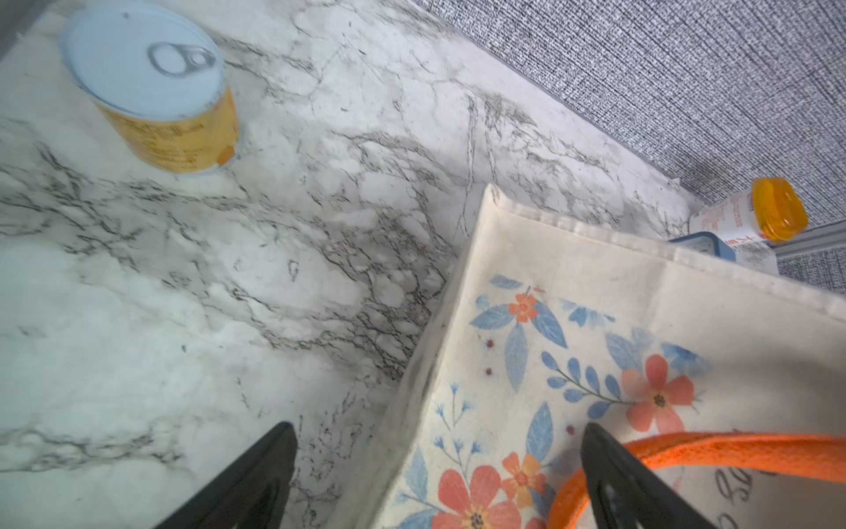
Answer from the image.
the yellow can side relative to gripper (left/right): left
the yellow can along-axis distance ahead of gripper: 13.3 cm
Wrist-cam up/down from the gripper axis toward the yellow can: up
